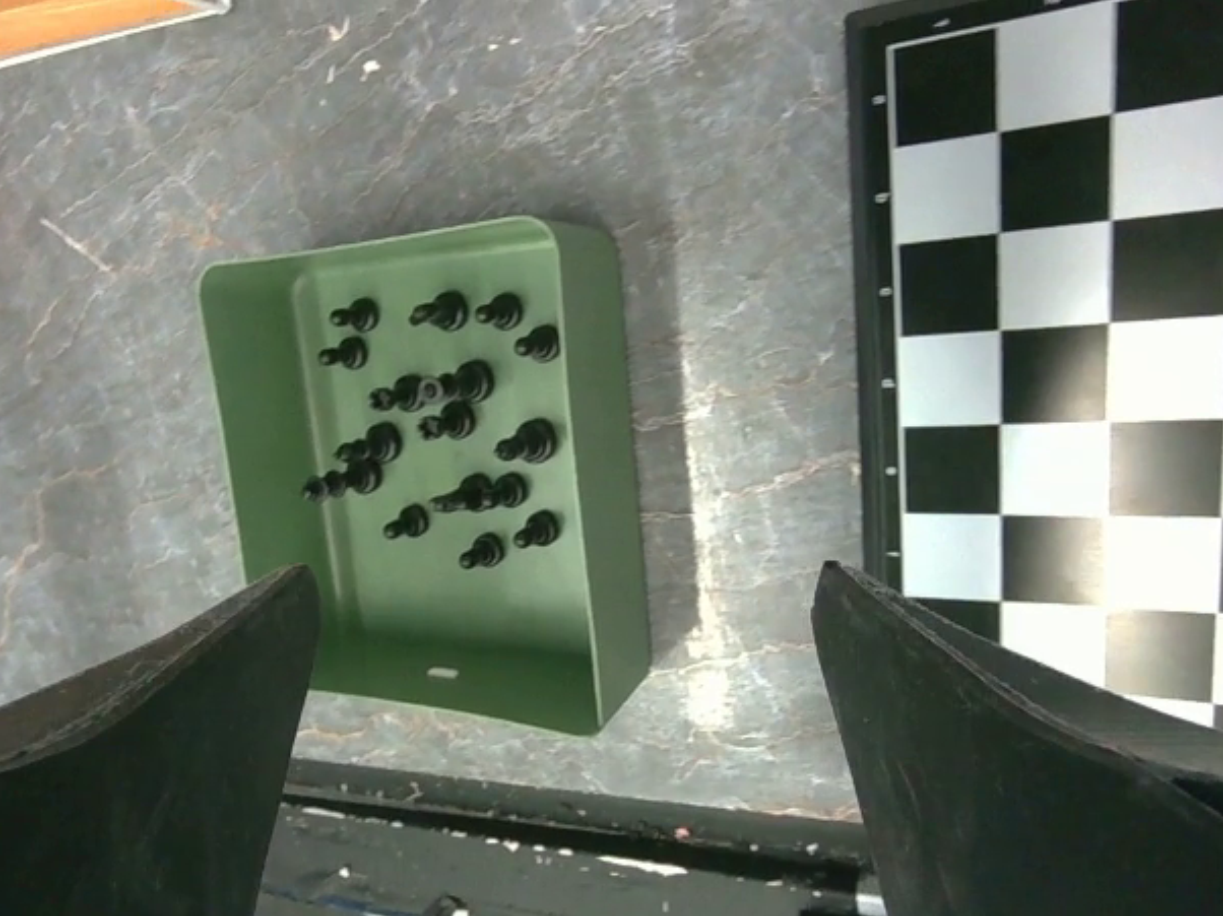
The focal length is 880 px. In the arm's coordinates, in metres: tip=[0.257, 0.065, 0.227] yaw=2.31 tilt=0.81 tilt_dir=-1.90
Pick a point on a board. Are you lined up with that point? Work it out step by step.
Board: at (1150, 161)
Going straight down, the gripper lands at: (822, 428)
Gap right in the picture ~ 0.099 m
Gap up in the picture ~ 0.089 m
Picture right, in the arm's axes = (cos(yaw), sin(yaw)) = (cos(2.31), sin(2.31)) = (-0.674, 0.739)
Picture up, in the arm's axes = (-sin(yaw), cos(yaw)) = (-0.739, -0.674)
Move = gap right * picture right + gap up * picture up = 0.099 * (-0.674, 0.739) + 0.089 * (-0.739, -0.674) = (-0.132, 0.013) m
Target = tip + move = (0.257, 0.065) + (-0.132, 0.013) = (0.125, 0.078) m
Distance to move = sqrt((-0.132)**2 + 0.013**2) = 0.133 m
Lined up (within 0.02 m)? 0.133 >= 0.02, so no
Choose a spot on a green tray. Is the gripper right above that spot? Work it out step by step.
Green tray: at (510, 642)
Going straight down, the gripper lands at: (822, 428)
Gap right in the picture ~ -0.142 m
Gap up in the picture ~ -0.111 m
Picture right, in the arm's axes = (cos(yaw), sin(yaw)) = (cos(2.31), sin(2.31)) = (-0.674, 0.739)
Picture up, in the arm's axes = (-sin(yaw), cos(yaw)) = (-0.739, -0.674)
Move = gap right * picture right + gap up * picture up = -0.142 * (-0.674, 0.739) + (-0.111) * (-0.739, -0.674) = (0.178, -0.030) m
Target = tip + move = (0.257, 0.065) + (0.178, -0.030) = (0.435, 0.035) m
Distance to move = sqrt(0.178**2 + (-0.030)**2) = 0.181 m
Lined up (within 0.02 m)? 0.181 >= 0.02, so no
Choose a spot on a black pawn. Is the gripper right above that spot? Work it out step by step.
Black pawn: at (539, 344)
Going straight down, the gripper lands at: (822, 428)
Gap right in the picture ~ -0.118 m
Gap up in the picture ~ 0.031 m
Picture right, in the arm's axes = (cos(yaw), sin(yaw)) = (cos(2.31), sin(2.31)) = (-0.674, 0.739)
Picture up, in the arm's axes = (-sin(yaw), cos(yaw)) = (-0.739, -0.674)
Move = gap right * picture right + gap up * picture up = -0.118 * (-0.674, 0.739) + 0.031 * (-0.739, -0.674) = (0.057, -0.108) m
Target = tip + move = (0.257, 0.065) + (0.057, -0.108) = (0.314, -0.043) m
Distance to move = sqrt(0.057**2 + (-0.108)**2) = 0.122 m
Lined up (within 0.02 m)? 0.122 >= 0.02, so no
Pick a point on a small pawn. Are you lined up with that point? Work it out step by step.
Small pawn: at (348, 354)
Going straight down, the gripper lands at: (822, 428)
Gap right in the picture ~ -0.222 m
Gap up in the picture ~ 0.027 m
Picture right, in the arm's axes = (cos(yaw), sin(yaw)) = (cos(2.31), sin(2.31)) = (-0.674, 0.739)
Picture up, in the arm's axes = (-sin(yaw), cos(yaw)) = (-0.739, -0.674)
Move = gap right * picture right + gap up * picture up = -0.222 * (-0.674, 0.739) + 0.027 * (-0.739, -0.674) = (0.130, -0.182) m
Target = tip + move = (0.257, 0.065) + (0.130, -0.182) = (0.387, -0.117) m
Distance to move = sqrt(0.130**2 + (-0.182)**2) = 0.224 m
Lined up (within 0.02 m)? 0.224 >= 0.02, so no
